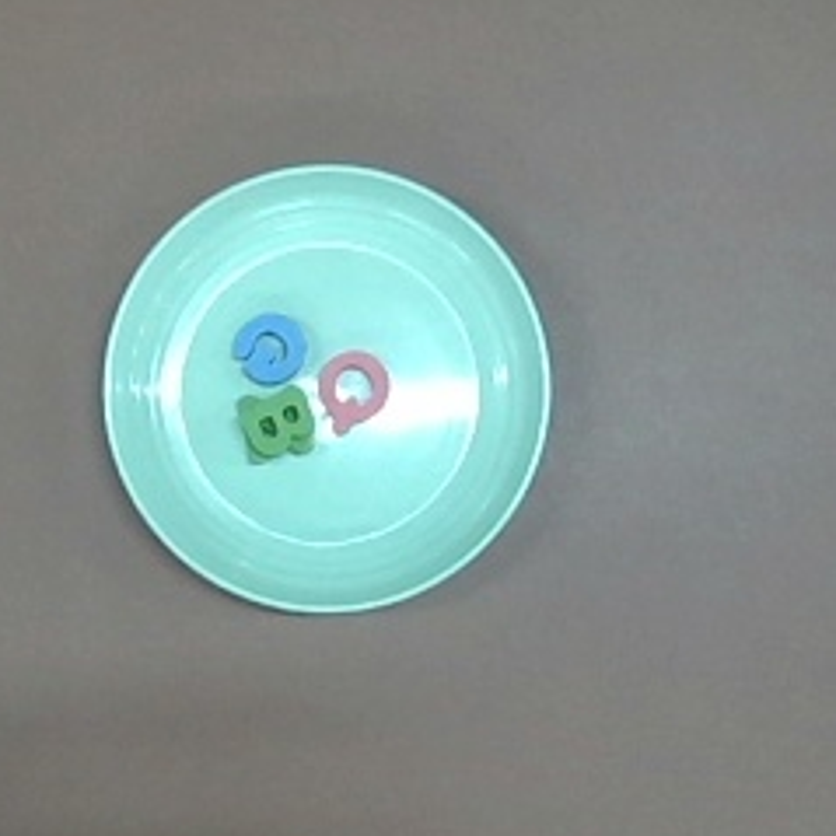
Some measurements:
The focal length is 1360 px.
[INFO] the mint green plate seen at (386, 508) - width: 19.6 centimetres
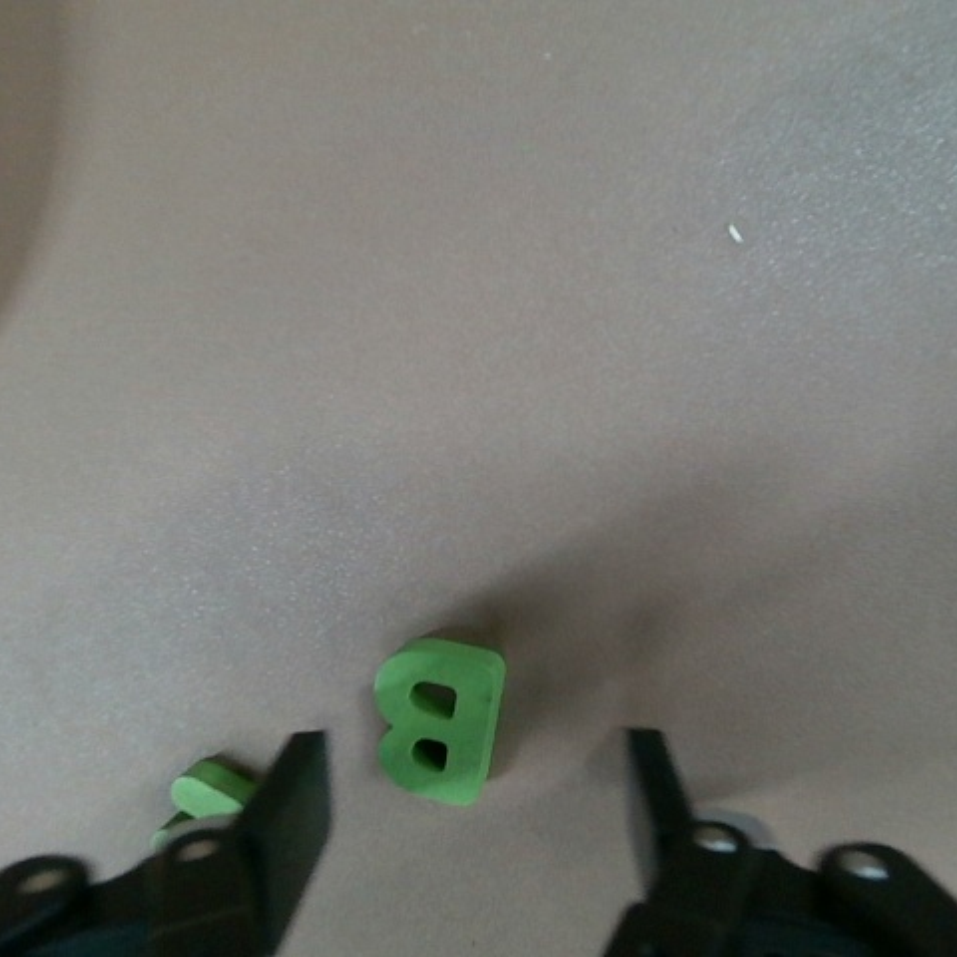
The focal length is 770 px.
[INFO] the small green letter seen at (439, 688) - width: 2.4 centimetres
